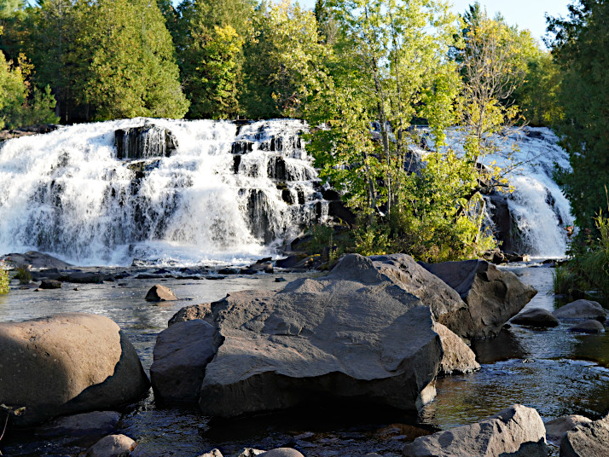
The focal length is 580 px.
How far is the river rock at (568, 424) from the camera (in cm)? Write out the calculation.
Opposite edges: (547, 439), (583, 416)
Actual size ~ 30.5 cm
Apparent size = sqrt((583 - 547)**2 + (439 - 416)**2) = 43 px
Distance from the camera = focal length * actual size / apparent size = 580 * 30.5 / 43 = 411.4 cm
